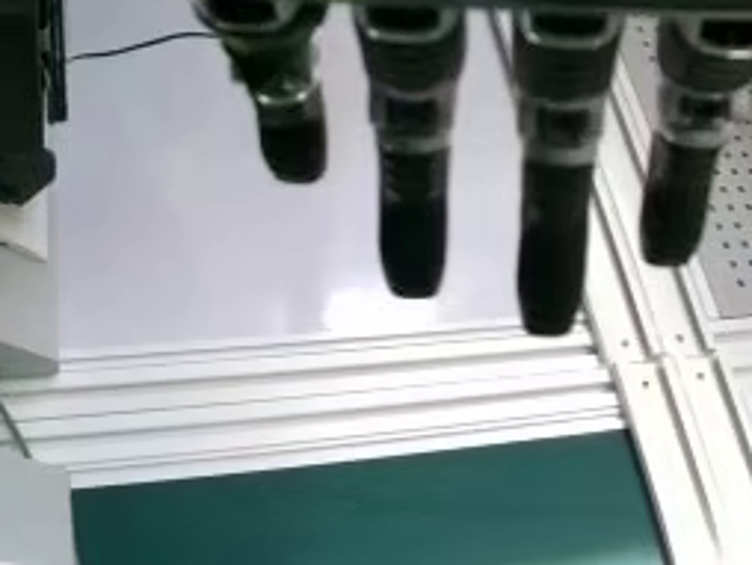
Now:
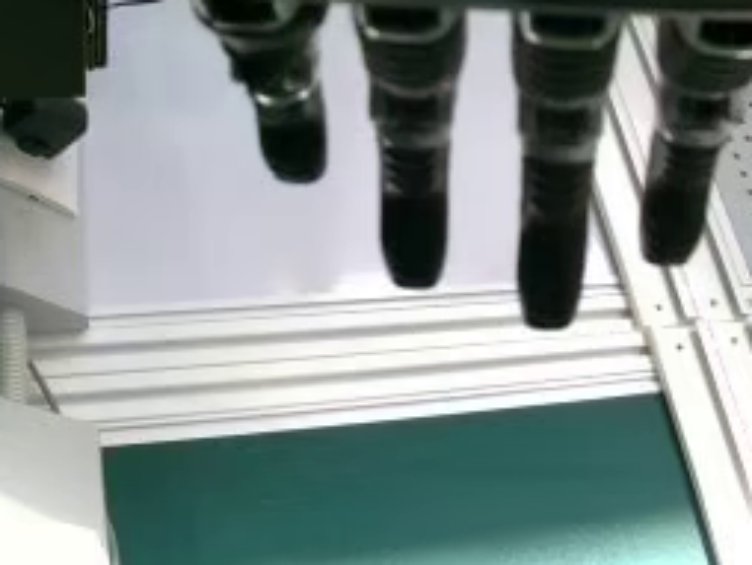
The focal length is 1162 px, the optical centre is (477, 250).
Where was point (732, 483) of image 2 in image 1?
[697, 518]
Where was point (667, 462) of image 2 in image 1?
[632, 498]
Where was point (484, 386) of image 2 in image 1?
[452, 424]
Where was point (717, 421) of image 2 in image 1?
[683, 456]
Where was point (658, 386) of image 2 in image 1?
[624, 422]
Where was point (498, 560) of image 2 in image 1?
out of view
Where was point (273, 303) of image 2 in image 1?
[243, 344]
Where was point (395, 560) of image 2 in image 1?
out of view
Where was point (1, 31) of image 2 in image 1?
out of view
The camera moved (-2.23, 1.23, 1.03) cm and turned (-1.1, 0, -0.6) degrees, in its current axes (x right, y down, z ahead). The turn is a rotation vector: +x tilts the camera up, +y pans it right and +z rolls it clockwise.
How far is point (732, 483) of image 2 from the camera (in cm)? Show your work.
In image 1: (697, 518)
Lens distortion: too large to triangulate
Estimated depth ~ 72.6 cm
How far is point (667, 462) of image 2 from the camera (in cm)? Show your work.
In image 1: (632, 498)
Lens distortion: small
With the camera's turn undone = (632, 498) rotated by (1.1, 0, 0.6) degrees = (629, 476)
Parallax in x = 629 - 667 = -38 px
Pixels from centre = 629 - 477 = 152 px
Depth = (focal length * move right - pixels from centre * move ahead) / parallax = (1162 * (-2.23) - 152 * 1.03) / (-38) = (-2591.26 - 156.56) / (-38) = -2747.82 / (-38) = 72.3 cm
